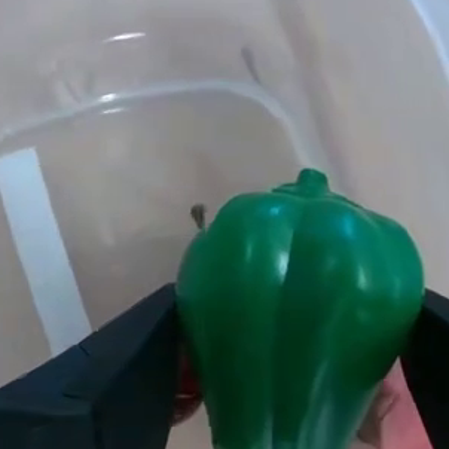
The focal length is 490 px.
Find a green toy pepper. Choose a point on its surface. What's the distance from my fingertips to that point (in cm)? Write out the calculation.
Where the fingertips would meet: pixel (299, 305), depth: about 10.9 cm
Green toy pepper: pixel (296, 329), depth: about 7.9 cm
Forward = object depth - fingertip depth = 7.9 - 10.9 = -3.0 cm
Right of the fingertips: about -0.3 cm
Down from the fingertips: about -0.1 cm
Total distance = sqrt(forward^2 + right^2 + down^2) = sqrt((-3.0)^2 + (-0.3)^2 + (-0.1)^2) = 3.0 cm
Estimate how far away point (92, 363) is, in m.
0.069
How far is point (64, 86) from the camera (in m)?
0.130
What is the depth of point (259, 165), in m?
0.133
